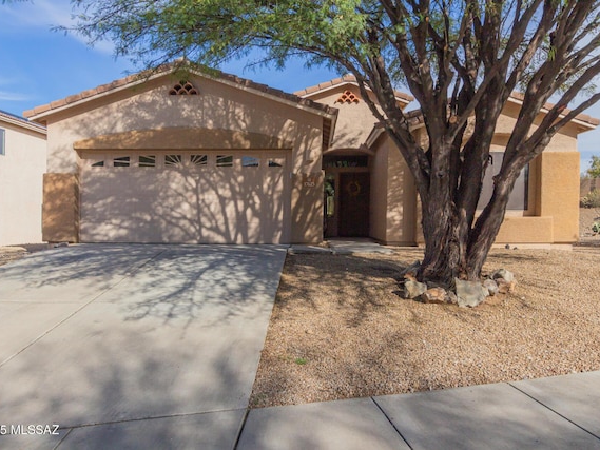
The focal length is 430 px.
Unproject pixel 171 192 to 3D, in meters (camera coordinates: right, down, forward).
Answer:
(-3.38, -0.86, 11.23)

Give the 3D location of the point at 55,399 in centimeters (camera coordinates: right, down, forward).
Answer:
(-205, 147, 360)

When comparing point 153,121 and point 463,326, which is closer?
point 463,326

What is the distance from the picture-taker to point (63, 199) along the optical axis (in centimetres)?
1117

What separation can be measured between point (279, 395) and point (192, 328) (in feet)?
6.07

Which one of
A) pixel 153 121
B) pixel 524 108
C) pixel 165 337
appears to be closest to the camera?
pixel 165 337

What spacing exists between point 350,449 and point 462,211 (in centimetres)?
432

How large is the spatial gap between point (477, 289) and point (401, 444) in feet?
11.3

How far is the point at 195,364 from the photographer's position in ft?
13.7

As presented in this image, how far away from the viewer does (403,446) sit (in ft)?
9.36

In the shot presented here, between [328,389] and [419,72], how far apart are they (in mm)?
4786

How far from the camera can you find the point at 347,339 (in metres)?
4.65

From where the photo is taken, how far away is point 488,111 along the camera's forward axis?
6.14 m

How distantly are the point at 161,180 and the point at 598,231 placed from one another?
16948mm

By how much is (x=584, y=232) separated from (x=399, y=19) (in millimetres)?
16828

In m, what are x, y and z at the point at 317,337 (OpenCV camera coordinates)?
(0.20, 1.25, 4.72)

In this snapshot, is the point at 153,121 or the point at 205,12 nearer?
the point at 205,12

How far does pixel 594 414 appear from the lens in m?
3.18

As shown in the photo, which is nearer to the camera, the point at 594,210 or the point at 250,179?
the point at 250,179

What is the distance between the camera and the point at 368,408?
3.37m

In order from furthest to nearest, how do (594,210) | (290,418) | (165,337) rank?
1. (594,210)
2. (165,337)
3. (290,418)

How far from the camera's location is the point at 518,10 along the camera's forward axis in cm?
618

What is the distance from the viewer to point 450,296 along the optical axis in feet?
18.9
